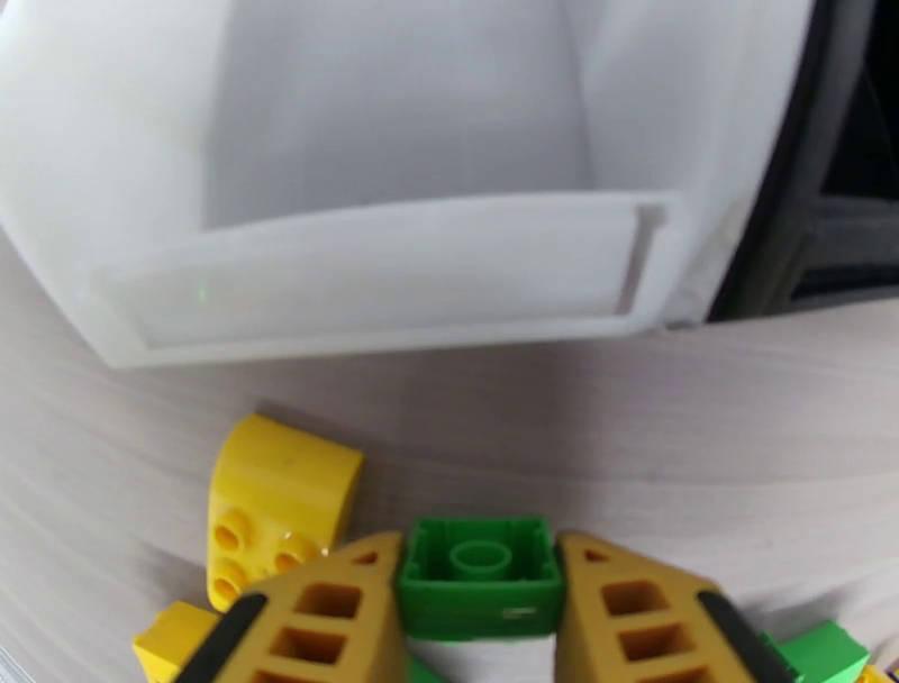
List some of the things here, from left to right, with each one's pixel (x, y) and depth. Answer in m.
yellow toy brick: [162, 650]; 0.083 m
white plastic bin: [194, 180]; 0.099 m
yellow curved toy brick: [281, 495]; 0.092 m

